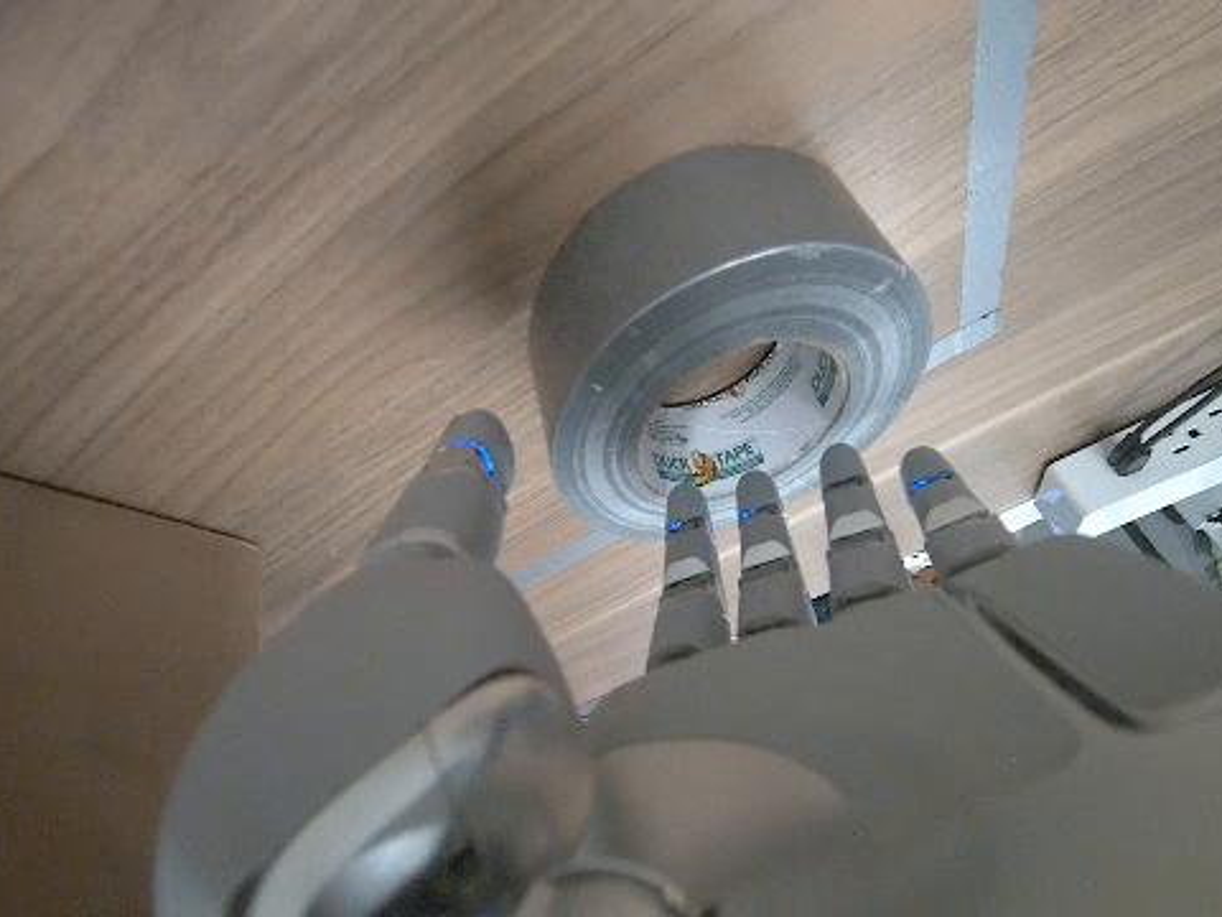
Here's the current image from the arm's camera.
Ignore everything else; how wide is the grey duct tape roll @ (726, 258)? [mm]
about 116 millimetres
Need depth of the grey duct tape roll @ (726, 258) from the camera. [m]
about 0.149 metres
